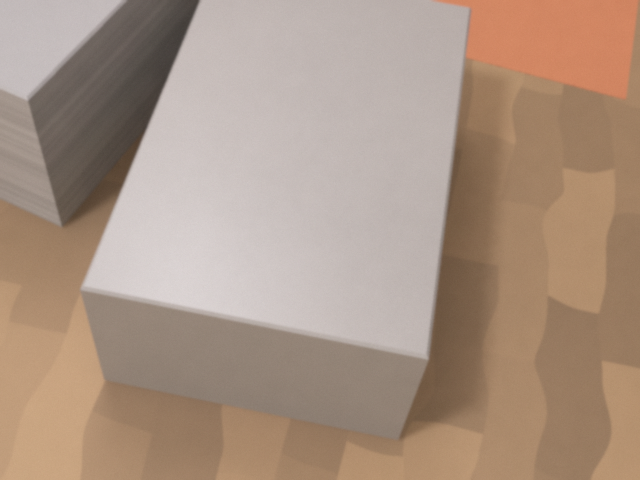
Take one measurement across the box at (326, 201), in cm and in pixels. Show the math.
Actual span: about 8.5 cm
Edges: (132, 163), (444, 225)
Span in pixels = sqrt((444 - 132)^2 + (225 - 163)^2) = 318 px
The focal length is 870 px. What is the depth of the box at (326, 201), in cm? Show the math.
Distance from the camera = focal length * actual span / span in pixels = 870 * 8.5 / 318 = 23.3 cm
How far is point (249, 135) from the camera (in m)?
0.24
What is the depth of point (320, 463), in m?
0.24
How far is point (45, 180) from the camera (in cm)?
26.1
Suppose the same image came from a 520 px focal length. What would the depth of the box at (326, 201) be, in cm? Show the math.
Distance from the camera = focal length * actual span / span in pixels = 520 * 8.5 / 318 = 13.9 cm
